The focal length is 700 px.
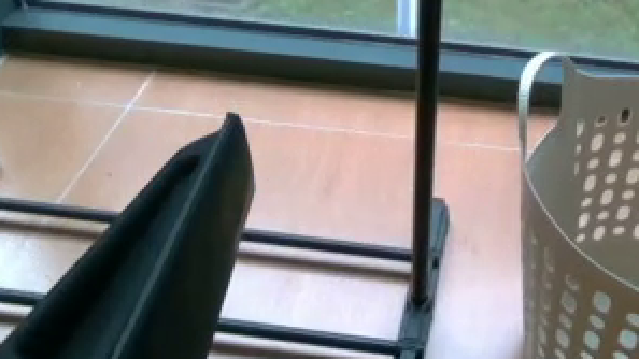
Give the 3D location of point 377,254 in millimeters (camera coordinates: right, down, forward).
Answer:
(76, 95, 880)

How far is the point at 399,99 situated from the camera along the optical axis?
114.1 centimetres

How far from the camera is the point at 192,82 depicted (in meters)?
1.193

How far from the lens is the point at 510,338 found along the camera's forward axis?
31.56 inches

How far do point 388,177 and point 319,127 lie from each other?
152mm

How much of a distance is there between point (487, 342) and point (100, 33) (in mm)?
832

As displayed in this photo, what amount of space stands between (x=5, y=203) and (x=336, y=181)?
0.427 m

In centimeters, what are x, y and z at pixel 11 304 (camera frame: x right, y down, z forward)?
(-35.1, 14.6, 88.9)

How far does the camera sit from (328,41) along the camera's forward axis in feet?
3.988

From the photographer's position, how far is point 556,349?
627 mm

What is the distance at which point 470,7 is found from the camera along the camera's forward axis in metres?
1.182

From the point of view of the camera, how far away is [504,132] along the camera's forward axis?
1058 mm

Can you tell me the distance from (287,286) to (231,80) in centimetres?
44.8

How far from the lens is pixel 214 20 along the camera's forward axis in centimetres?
127.7

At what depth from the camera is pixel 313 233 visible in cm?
94.2

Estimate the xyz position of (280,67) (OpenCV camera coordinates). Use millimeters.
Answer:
(-58, -187, 1195)
